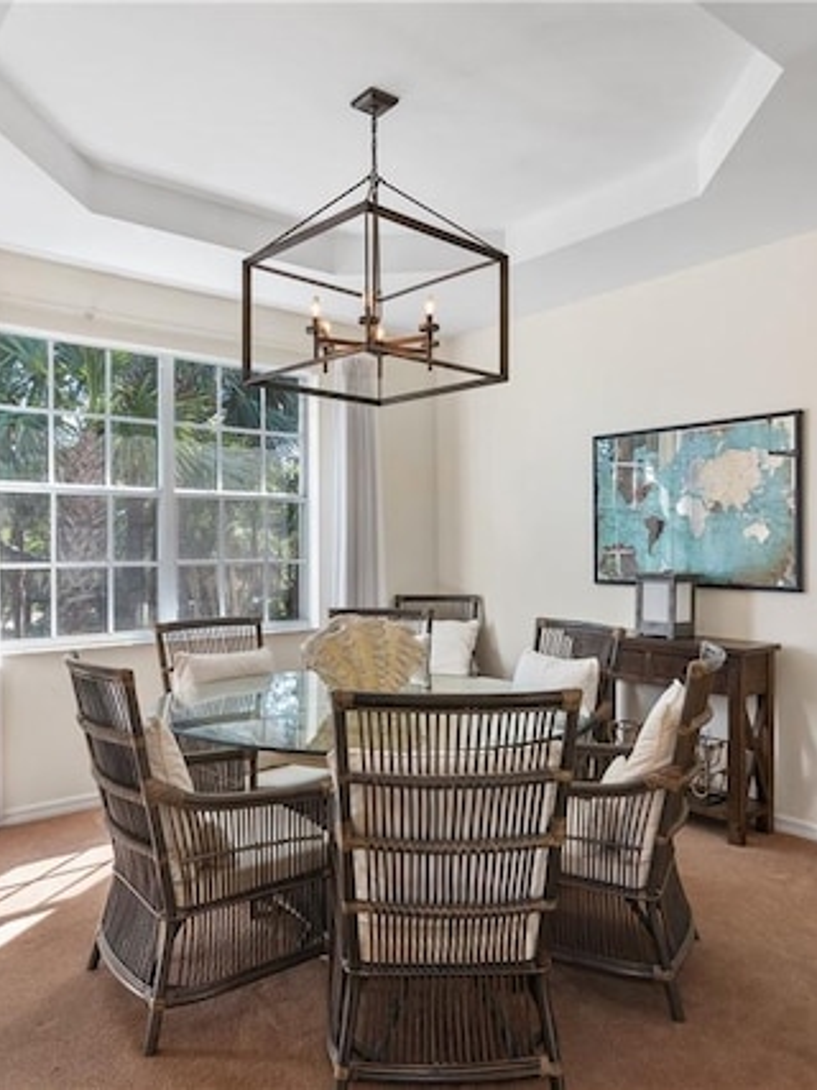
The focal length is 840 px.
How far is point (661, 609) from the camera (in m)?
4.133
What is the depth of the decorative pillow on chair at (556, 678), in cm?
313.3
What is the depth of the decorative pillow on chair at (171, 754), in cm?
228.5
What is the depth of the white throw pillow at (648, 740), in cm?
243.8
